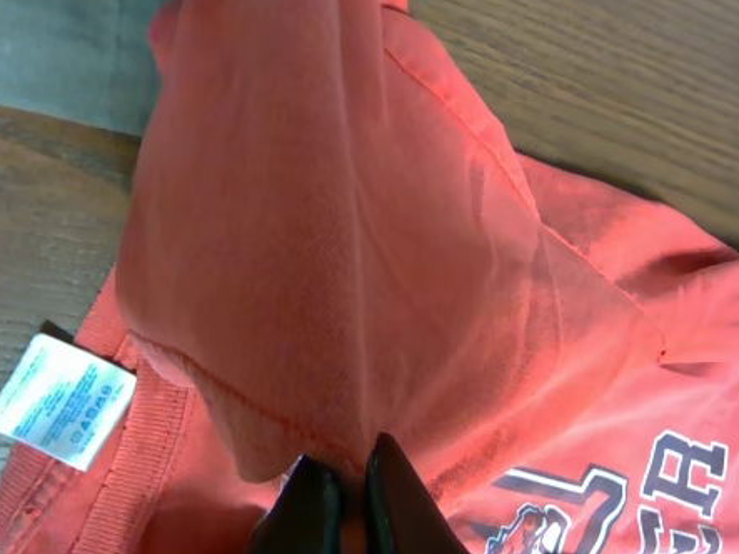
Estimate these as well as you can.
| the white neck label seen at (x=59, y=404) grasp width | 3.6 centimetres |
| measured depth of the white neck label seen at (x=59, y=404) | 17.6 centimetres |
